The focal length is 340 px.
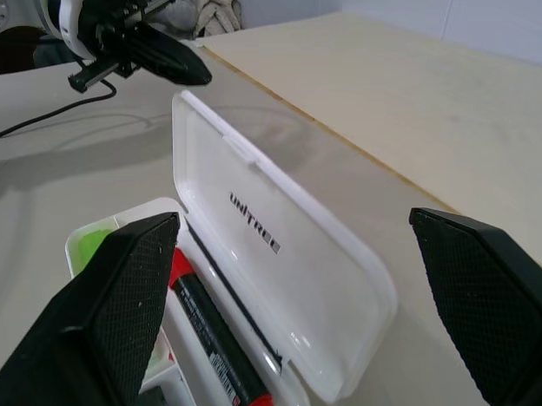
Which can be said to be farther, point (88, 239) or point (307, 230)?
point (88, 239)

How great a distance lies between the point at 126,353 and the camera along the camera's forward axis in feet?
0.215

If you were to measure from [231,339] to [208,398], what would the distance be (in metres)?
0.033

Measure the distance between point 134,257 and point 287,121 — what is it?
0.375 meters

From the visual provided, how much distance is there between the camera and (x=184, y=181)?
268 mm

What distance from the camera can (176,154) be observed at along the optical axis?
26.0 centimetres

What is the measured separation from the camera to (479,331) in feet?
0.230

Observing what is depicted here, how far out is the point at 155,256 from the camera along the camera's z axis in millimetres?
81

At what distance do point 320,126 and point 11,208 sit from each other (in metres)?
0.332

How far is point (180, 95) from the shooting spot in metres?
0.227

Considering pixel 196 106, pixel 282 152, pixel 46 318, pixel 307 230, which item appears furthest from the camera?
pixel 282 152

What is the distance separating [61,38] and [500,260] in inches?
13.26

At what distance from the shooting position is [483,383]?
0.070 metres

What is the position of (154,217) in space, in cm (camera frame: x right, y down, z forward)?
(-3.3, 0.4, 9.5)

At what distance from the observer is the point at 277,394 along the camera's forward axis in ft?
0.580

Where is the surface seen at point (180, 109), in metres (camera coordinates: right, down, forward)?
(-0.065, -0.066, 0.237)

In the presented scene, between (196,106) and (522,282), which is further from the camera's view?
(196,106)

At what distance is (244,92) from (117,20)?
9.67 inches

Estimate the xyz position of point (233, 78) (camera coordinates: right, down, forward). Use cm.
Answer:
(-6.0, -19.5, 52.7)

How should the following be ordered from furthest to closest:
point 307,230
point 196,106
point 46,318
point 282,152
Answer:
point 282,152, point 196,106, point 307,230, point 46,318

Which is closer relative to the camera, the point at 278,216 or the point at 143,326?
the point at 143,326

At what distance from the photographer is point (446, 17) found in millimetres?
670

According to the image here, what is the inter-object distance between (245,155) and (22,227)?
0.234 meters
